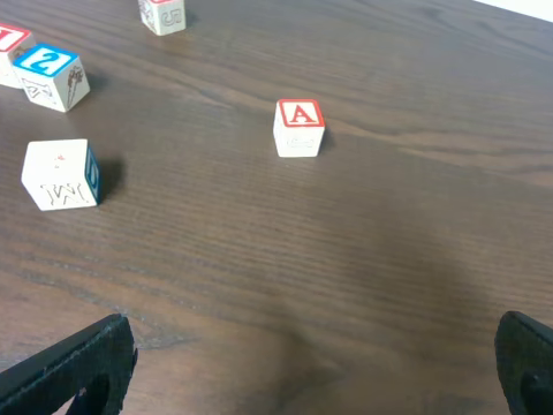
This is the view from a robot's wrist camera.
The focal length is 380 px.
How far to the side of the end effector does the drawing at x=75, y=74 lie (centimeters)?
left: 16.5
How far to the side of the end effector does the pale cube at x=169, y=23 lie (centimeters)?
left: 12.8
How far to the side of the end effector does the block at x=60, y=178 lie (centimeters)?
left: 13.6
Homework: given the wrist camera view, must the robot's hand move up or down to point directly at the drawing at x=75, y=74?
up
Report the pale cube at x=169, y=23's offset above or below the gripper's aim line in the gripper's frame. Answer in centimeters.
up: 8.2
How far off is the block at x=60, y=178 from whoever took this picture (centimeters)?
20.2
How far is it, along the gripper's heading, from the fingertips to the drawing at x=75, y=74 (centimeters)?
20.2
